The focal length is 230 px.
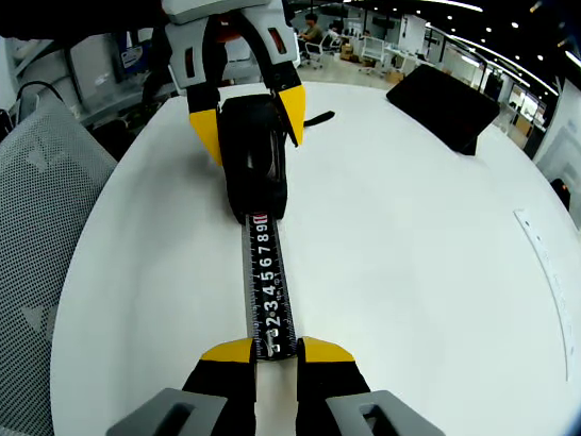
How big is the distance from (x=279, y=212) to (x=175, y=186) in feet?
0.371

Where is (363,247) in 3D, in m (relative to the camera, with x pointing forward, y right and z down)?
(0.167, 0.056, 0.022)

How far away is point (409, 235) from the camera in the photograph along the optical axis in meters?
0.176

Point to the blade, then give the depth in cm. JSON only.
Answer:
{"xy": [267, 287], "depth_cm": 13.4}

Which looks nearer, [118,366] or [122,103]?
[118,366]

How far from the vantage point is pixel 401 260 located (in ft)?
0.529

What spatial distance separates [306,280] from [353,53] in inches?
184.74

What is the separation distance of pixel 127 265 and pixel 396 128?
1.224ft

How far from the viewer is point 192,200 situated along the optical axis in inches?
7.58

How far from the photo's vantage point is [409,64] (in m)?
2.779

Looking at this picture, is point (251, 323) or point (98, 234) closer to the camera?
point (251, 323)

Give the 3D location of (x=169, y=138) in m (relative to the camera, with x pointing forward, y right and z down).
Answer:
(0.280, -0.173, -0.117)

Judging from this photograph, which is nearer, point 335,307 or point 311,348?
point 311,348

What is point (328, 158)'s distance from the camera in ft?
0.766

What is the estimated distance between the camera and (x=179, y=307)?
0.426 ft

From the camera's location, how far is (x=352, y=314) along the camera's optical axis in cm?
13.5

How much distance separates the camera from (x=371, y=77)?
9.914ft

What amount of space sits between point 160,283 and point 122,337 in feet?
0.171
